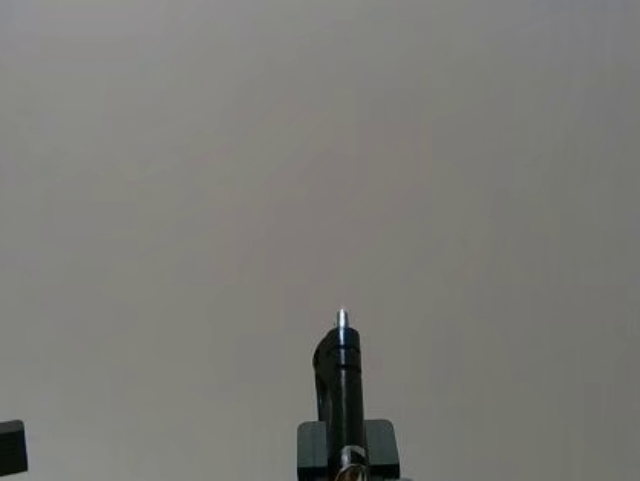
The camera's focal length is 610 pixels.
Q1. Point (100, 100) and the pen near (340, 366): which of them is farther from the lens? Format: JSON
A1. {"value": "point (100, 100)"}

Q2. Point (499, 276) and point (199, 100): which of them is farther from the lens? Format: JSON
A2. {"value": "point (199, 100)"}

Q3. Point (235, 311) and point (464, 123): which of them is farther from the lens? Format: JSON
A3. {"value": "point (235, 311)"}

Q4. Point (256, 78) and point (582, 351): which of them is farther from the lens? Format: JSON
A4. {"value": "point (256, 78)"}

